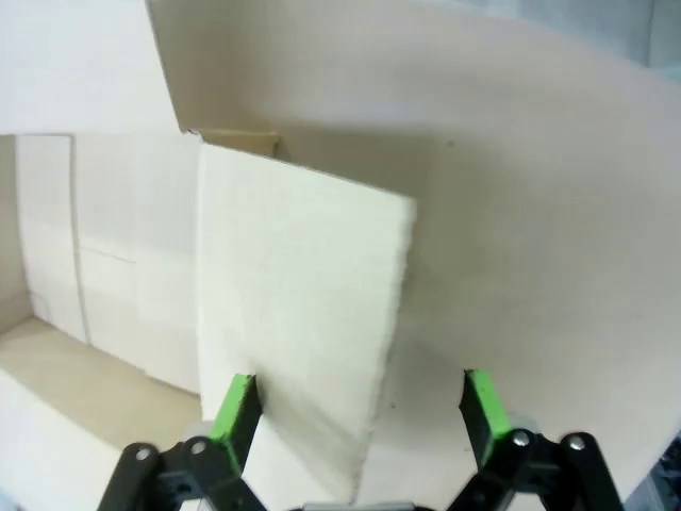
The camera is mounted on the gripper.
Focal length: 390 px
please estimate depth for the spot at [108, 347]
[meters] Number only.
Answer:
0.374
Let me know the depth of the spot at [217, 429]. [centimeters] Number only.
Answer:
11.4
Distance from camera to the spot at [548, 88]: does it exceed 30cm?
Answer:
nope
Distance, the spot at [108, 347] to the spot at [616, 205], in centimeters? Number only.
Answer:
50.1
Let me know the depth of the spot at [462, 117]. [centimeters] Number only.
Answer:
22.8
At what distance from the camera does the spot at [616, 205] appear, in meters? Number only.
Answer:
0.217
